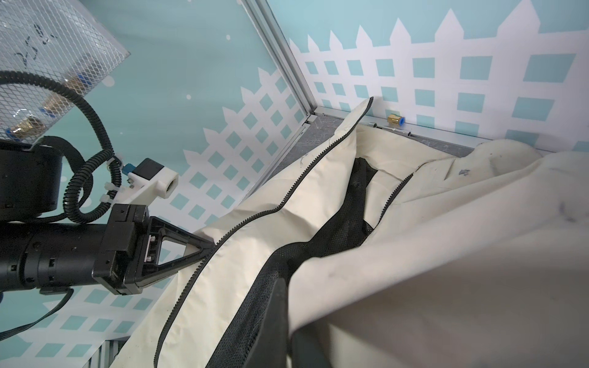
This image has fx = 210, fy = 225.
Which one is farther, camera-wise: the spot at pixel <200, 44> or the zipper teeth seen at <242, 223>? I'd go with the spot at pixel <200, 44>.
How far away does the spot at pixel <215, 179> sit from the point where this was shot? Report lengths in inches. It's about 19.8 in away.
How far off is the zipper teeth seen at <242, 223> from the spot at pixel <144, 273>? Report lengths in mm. Around 115 mm, point to point.
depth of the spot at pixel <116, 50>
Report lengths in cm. Somewhere near 22.7 cm.
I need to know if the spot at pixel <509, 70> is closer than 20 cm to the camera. No.
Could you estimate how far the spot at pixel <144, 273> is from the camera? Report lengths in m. I'd say 0.210 m.
